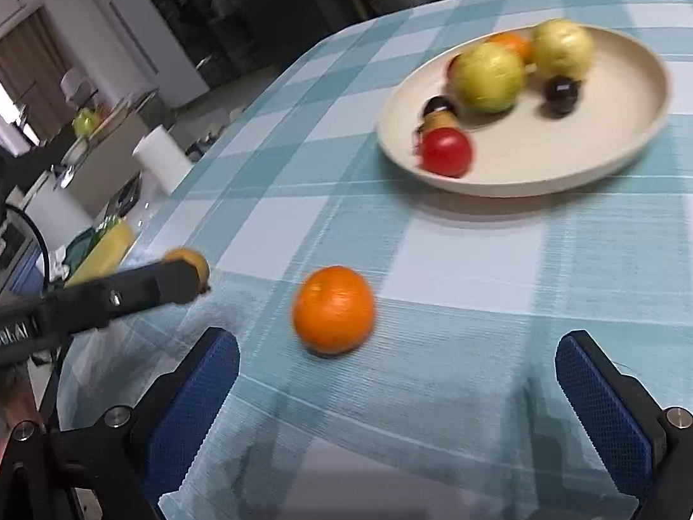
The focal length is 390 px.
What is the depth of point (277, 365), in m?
0.19
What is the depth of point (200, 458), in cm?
16.3
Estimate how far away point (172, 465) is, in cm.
6.4
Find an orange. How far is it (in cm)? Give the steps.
Position in the image: (334, 305)
Edge pixels: (321, 269), (344, 351)
Size in pixels = √((344 − 321)² + (351 − 269)²) = 85 px
Real size ≈ 3.9 cm
Depth = focal length × real size ÷ size in pixels = 390 × 3.9 ÷ 85 = 17.9 cm
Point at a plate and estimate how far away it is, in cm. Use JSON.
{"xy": [528, 153], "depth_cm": 21.8}
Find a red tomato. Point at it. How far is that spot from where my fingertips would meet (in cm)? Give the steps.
Where the fingertips would meet: at (399, 335), depth ≈ 12.9 cm
Red tomato: at (447, 150), depth ≈ 21.0 cm
Ahead = object depth − fingertip depth = 21.0 − 12.9 = 8.1 cm
Right of the fingertips ≈ 2.7 cm
Down from the fingertips ≈ -7.9 cm
Straight-line distance = √(ahead² + right² + down²) = √(8.1² + 2.7² + (-7.9)²) = 11.6 cm
